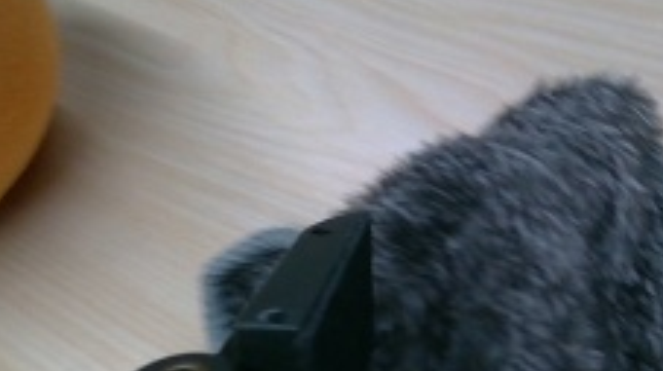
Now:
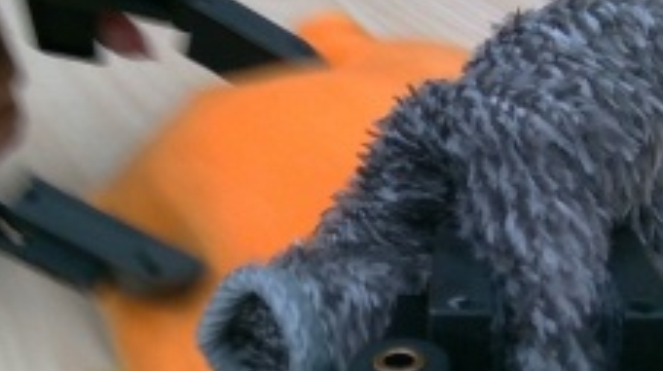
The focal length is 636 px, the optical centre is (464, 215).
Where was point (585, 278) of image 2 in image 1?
moved
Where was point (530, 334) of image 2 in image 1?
moved
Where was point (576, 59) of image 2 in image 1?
moved
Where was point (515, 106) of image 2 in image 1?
moved
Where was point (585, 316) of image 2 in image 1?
moved
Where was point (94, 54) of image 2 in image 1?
moved
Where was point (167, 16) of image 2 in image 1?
moved
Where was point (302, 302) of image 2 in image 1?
out of view
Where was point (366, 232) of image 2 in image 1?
moved
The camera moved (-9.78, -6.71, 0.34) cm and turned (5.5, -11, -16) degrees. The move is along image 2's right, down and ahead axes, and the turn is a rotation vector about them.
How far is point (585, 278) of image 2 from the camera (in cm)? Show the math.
In image 1: it moved, so can't triangulate
Estimated depth ≈ 7.7 cm
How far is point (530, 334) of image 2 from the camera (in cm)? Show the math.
In image 1: it moved, so can't triangulate
Estimated depth ≈ 7.4 cm
